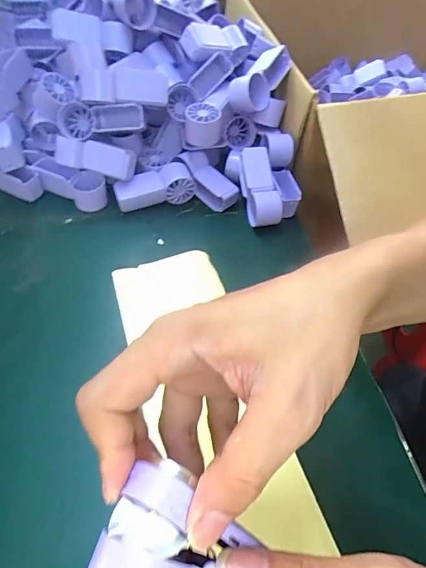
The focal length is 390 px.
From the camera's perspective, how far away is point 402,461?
0.314m

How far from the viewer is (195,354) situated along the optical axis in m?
0.159

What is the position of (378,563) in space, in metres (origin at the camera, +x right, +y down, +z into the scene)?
(0.066, 0.112, 0.157)

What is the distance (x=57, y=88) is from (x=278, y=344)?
0.428 metres

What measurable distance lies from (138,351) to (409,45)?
1208 mm

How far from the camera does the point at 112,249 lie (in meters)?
0.431

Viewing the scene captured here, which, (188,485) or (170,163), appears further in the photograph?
(170,163)

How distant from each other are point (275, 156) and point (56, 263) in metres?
0.286

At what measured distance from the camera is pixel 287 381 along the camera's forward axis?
0.154 meters

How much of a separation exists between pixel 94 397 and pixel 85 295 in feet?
0.836

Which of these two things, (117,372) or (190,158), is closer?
(117,372)

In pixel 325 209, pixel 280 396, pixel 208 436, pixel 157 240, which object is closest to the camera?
pixel 280 396

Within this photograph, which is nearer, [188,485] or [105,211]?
[188,485]

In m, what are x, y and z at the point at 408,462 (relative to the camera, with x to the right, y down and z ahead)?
(0.157, 0.143, 0.313)

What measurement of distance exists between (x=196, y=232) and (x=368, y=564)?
0.354 m

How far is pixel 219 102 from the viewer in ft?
1.486

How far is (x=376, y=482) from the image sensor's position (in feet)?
1.000

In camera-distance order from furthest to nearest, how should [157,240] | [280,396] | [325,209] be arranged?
[325,209] → [157,240] → [280,396]

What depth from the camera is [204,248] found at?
442 millimetres

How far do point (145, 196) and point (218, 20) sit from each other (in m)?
0.285

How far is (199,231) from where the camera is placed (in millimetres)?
455

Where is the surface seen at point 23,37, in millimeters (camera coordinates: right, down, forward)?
(-255, -332, 526)

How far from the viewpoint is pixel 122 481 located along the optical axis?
0.538 feet
